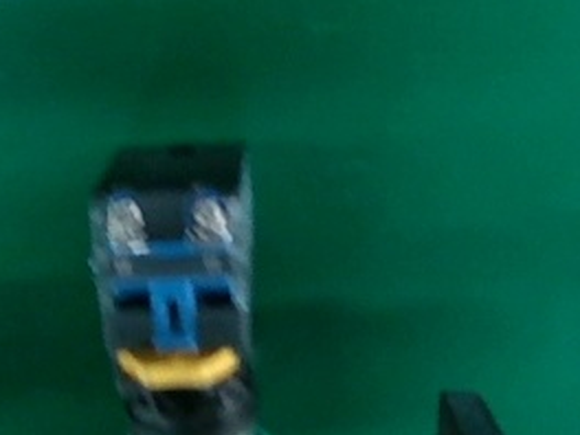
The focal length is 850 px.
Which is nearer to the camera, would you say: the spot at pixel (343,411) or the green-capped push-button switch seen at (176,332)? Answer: The green-capped push-button switch seen at (176,332)
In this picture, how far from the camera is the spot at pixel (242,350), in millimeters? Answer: 176mm
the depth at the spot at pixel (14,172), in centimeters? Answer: 19.0cm
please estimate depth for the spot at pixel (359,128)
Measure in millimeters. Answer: 186mm
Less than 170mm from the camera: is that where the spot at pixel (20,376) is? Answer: No
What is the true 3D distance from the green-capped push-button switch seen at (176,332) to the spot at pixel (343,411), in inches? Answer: 2.5in
